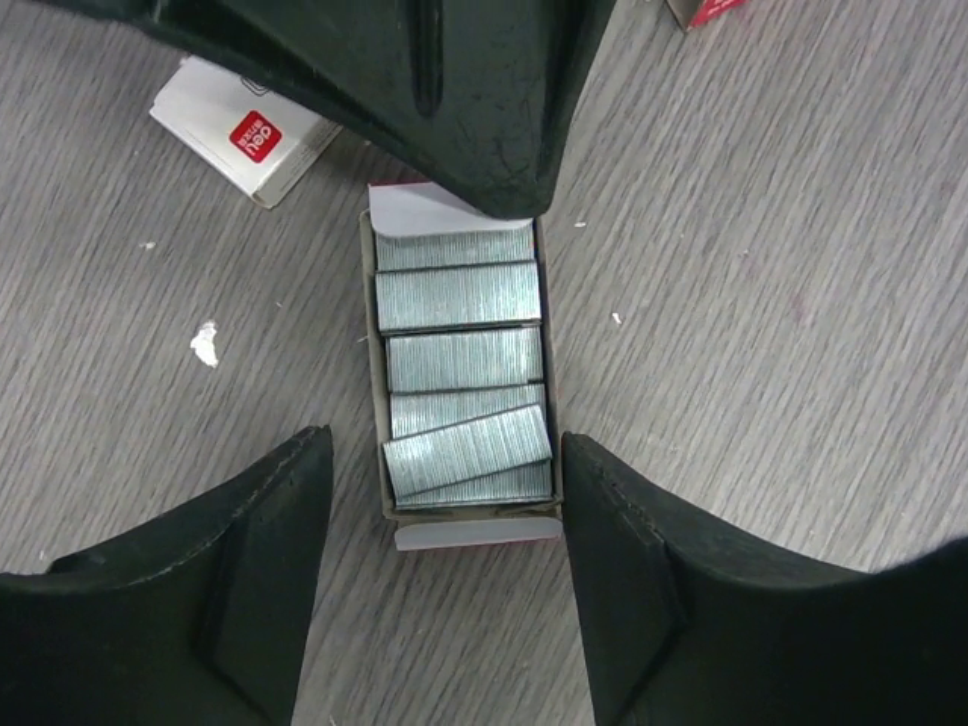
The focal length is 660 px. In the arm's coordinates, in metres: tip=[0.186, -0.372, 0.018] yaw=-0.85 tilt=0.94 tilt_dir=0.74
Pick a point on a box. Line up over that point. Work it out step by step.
Box: pixel (248, 129)
Where the gripper would land: (443, 445)
Error right in the image ≈ -0.041 m
Error up in the image ≈ 0.068 m
Image right, in the arm's axes = (cos(yaw), sin(yaw)) = (cos(-0.85), sin(-0.85)) = (0.660, -0.751)
Image up, in the arm's axes = (-sin(yaw), cos(yaw)) = (0.751, 0.660)
Move = error right × image right + error up × image up = -0.041 × (0.660, -0.751) + 0.068 × (0.751, 0.660) = (0.024, 0.076) m
Goal = tip + move = (0.186, -0.372) + (0.024, 0.076) = (0.210, -0.296) m
Length of the move = √(0.024² + 0.076²) = 0.080 m
Lined up to begin with (within 0.02 m)? 0.080 ≥ 0.02, so no
